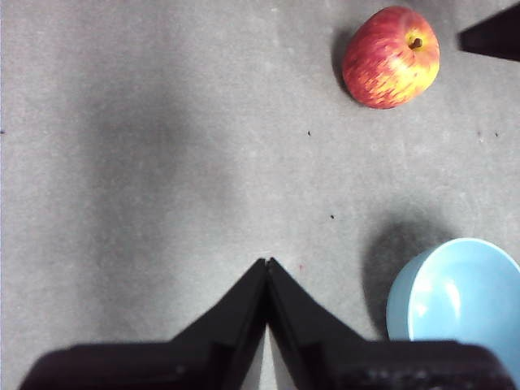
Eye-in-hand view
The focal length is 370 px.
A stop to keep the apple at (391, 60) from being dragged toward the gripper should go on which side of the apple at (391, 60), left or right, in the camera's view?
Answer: left
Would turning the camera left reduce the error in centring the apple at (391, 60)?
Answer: no
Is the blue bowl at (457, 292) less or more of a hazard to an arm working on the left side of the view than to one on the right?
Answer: less
